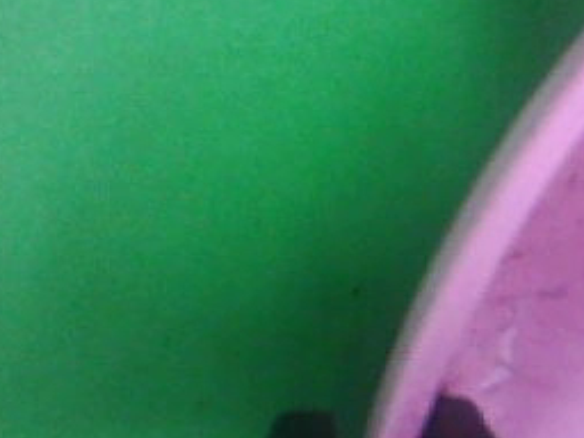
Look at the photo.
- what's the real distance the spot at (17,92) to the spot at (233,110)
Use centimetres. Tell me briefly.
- About 2.2 cm apart.
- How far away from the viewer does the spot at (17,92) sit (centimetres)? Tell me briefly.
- Depth: 11.8 cm.
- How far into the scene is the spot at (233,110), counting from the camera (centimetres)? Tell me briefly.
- That's 12.0 cm.
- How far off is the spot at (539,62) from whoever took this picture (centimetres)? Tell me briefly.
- Around 12.0 cm.
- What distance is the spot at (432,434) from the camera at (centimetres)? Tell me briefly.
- Approximately 11.1 cm.
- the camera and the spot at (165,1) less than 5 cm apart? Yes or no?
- no
